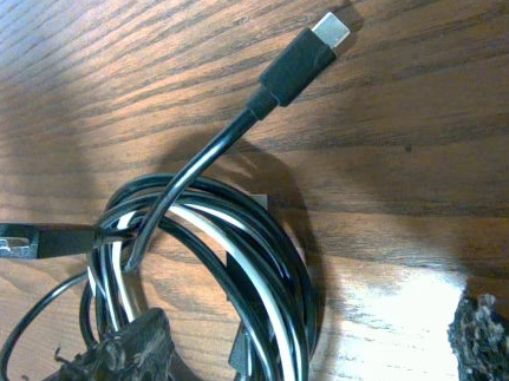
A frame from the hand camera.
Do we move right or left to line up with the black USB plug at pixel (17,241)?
left
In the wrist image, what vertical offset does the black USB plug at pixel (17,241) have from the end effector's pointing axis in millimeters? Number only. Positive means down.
-10
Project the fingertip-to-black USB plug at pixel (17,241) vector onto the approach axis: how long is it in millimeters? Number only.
33
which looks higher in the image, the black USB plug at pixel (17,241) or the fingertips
the black USB plug at pixel (17,241)
